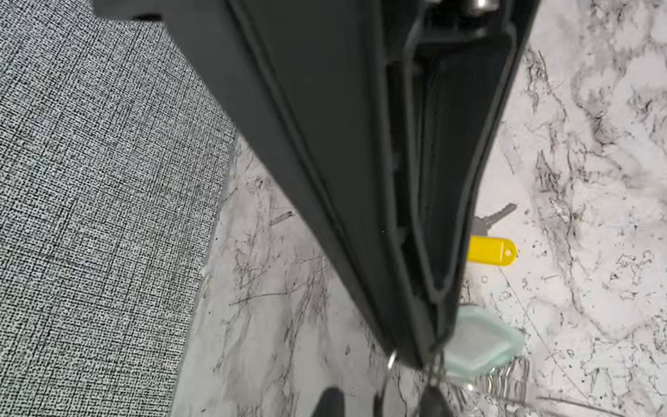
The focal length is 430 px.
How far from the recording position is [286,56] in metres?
0.061

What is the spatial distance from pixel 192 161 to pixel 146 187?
0.287ft

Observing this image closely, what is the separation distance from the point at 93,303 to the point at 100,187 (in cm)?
14.2

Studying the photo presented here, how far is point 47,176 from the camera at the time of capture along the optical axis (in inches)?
22.71

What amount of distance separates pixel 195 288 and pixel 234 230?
0.110 meters

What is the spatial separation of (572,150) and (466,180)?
0.319 meters

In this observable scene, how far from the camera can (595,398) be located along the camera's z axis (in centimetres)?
28.7

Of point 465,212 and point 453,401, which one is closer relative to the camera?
point 465,212

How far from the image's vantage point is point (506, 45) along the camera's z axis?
85 millimetres

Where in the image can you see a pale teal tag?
(482, 343)

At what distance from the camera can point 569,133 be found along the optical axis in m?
0.358

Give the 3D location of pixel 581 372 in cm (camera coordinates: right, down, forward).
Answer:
(17.6, 10.7, 29.8)

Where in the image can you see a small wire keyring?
(398,407)

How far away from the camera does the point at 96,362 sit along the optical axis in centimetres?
58.6

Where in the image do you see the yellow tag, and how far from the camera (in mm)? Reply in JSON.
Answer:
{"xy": [491, 250], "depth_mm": 369}

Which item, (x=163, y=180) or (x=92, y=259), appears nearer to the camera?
(x=92, y=259)

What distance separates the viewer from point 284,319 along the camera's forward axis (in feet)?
1.692

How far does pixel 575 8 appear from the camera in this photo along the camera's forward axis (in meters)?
0.396

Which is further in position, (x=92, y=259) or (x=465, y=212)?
(x=92, y=259)

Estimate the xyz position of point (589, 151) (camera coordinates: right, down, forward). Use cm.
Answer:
(21.8, -4.5, 34.2)
